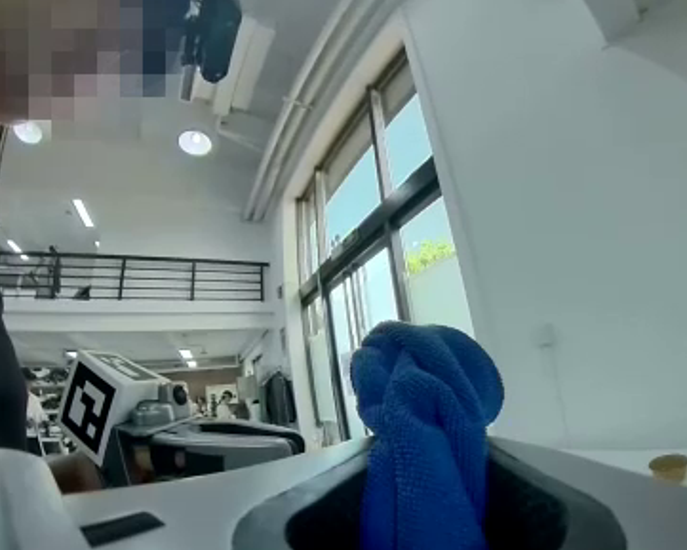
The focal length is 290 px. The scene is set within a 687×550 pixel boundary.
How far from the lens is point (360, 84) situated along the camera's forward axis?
3.233 metres

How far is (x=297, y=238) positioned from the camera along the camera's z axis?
500.6cm

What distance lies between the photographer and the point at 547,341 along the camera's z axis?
38.34 inches

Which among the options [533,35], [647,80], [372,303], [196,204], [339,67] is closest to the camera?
[647,80]

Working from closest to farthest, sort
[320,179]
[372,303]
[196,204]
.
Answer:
[372,303]
[320,179]
[196,204]

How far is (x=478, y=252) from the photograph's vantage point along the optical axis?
1358 mm

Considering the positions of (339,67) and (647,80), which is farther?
(339,67)

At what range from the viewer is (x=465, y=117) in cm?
150.1

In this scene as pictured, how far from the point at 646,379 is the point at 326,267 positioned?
3.342 meters

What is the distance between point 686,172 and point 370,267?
2.592 meters

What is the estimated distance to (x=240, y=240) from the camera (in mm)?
5646

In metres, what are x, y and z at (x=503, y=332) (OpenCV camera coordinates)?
(0.738, 0.269, 1.184)

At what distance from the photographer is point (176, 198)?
5.141 meters

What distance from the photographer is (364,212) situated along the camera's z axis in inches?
128.33

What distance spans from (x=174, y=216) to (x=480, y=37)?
545.1 centimetres

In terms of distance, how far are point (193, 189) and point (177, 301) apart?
6.555 feet

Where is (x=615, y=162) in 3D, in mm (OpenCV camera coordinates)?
(995, -472, 744)

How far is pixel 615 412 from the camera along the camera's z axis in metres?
0.671

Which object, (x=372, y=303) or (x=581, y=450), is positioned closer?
(x=581, y=450)

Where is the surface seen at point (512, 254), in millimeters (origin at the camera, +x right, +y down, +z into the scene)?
(771, -110, 1172)

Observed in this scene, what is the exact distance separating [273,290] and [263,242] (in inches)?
41.17

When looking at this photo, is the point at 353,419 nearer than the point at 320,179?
Yes

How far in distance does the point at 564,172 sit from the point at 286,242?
4392 mm
